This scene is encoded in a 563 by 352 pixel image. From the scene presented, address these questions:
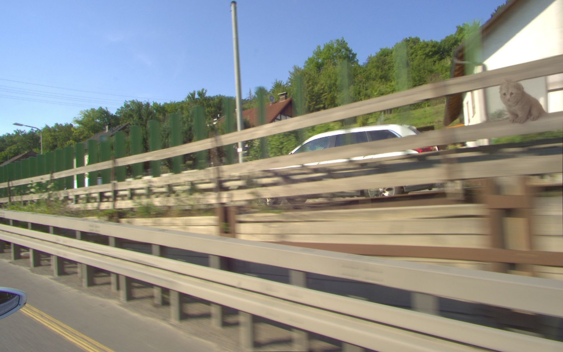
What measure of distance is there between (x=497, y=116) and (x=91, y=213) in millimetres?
15170

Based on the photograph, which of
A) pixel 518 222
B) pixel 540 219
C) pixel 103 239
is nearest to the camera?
pixel 540 219

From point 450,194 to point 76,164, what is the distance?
27.1 feet

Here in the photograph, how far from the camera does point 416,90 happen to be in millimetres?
2948

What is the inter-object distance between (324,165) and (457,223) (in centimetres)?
163

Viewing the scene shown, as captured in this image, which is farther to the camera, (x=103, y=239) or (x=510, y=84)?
(x=103, y=239)

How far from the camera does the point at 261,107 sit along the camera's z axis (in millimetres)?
4215

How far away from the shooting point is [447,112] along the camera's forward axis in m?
2.71

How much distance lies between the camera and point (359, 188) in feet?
10.5

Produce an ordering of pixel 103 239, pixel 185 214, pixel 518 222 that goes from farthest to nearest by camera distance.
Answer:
1. pixel 103 239
2. pixel 185 214
3. pixel 518 222

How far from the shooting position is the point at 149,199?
16.7 ft

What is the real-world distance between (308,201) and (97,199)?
631 centimetres

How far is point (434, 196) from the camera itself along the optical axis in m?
2.93

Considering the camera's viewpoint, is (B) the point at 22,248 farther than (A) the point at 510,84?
Yes

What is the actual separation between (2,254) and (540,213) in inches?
353

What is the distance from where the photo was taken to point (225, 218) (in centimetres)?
395

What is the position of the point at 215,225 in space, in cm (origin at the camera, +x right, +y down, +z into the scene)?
(-92, 59, 401)

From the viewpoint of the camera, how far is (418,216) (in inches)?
108

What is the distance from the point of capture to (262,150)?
421cm

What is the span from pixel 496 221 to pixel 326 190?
162 centimetres

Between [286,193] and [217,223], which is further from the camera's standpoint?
[217,223]

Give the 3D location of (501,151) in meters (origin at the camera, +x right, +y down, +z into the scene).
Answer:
(2.17, -0.28, 2.83)

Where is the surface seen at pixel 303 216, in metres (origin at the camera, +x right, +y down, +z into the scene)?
(0.25, 0.40, 3.33)
